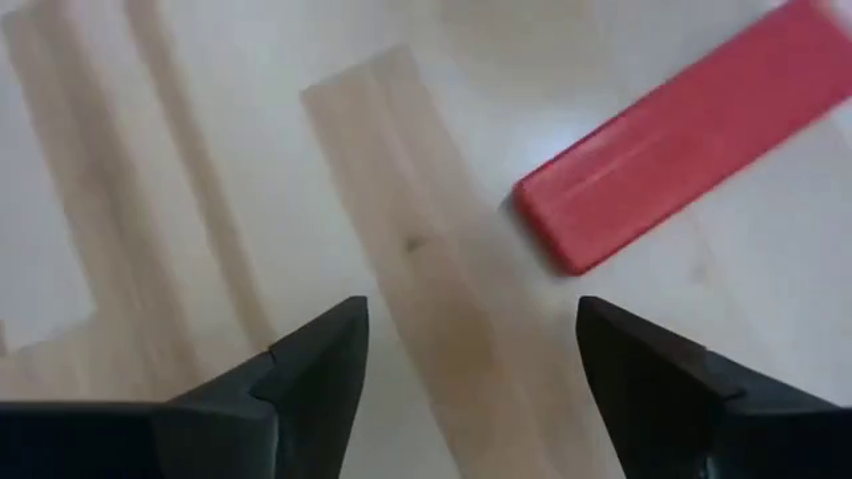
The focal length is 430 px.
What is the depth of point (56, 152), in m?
0.14
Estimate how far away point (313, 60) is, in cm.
13.6
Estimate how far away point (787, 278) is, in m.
0.12
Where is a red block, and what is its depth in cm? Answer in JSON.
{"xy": [762, 87], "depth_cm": 11.3}
